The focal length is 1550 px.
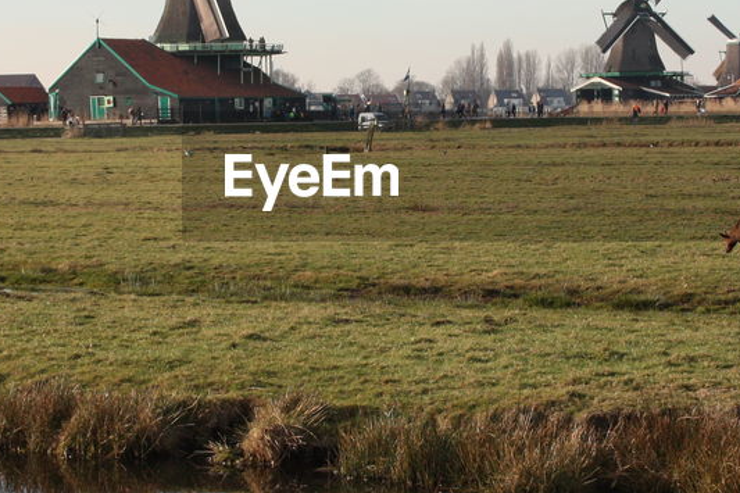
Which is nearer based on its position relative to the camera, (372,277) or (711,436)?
(711,436)

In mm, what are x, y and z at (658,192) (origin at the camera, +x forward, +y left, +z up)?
(39898, -7509, 1402)

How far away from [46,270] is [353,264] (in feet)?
18.3

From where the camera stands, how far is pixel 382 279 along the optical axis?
2631 centimetres

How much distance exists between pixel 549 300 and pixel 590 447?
8829 millimetres

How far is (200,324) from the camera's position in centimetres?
2199

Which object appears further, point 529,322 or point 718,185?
point 718,185

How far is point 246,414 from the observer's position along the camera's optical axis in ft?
56.6

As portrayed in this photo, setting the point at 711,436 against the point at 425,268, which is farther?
the point at 425,268

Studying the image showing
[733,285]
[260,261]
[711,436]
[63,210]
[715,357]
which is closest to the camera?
[711,436]

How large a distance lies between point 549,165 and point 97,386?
33.3 m

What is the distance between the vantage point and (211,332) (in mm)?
21180

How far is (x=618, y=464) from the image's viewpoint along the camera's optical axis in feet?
49.7

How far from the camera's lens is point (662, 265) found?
2617cm

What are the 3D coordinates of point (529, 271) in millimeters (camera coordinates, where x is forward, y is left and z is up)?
(26333, -2726, -426)

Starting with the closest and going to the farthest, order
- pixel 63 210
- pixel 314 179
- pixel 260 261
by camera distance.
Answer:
pixel 260 261 → pixel 63 210 → pixel 314 179

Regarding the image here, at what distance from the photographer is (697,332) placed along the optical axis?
20364mm

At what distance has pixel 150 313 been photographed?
76.3 ft

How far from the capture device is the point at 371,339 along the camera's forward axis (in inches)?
802

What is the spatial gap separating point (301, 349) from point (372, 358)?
1.19 meters

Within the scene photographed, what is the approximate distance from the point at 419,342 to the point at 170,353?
3.18 metres

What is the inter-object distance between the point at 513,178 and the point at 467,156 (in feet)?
34.0

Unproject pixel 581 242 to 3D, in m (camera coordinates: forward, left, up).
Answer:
(30.20, -4.14, 0.08)
